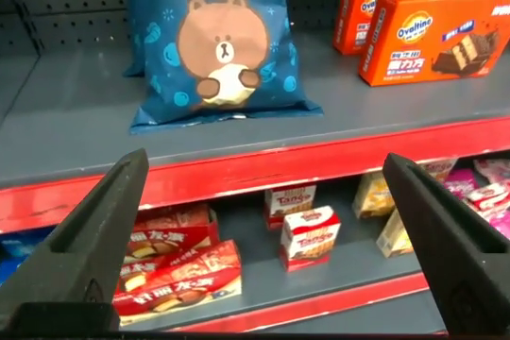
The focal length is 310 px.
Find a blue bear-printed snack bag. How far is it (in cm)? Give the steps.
Pixel: (221, 52)
Edge pixels: (144, 66), (297, 66)
Apparent size = 297 - 144 = 153 px
True size ≈ 15.7 cm
Distance = focal length * true size / apparent size = 310 * 15.7 / 153 = 31.8 cm
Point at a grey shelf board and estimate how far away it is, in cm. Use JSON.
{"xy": [61, 140], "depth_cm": 31.5}
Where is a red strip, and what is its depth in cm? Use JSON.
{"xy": [27, 207], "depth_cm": 27.6}
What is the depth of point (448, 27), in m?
0.363
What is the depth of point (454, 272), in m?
0.083
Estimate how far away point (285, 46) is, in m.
0.311
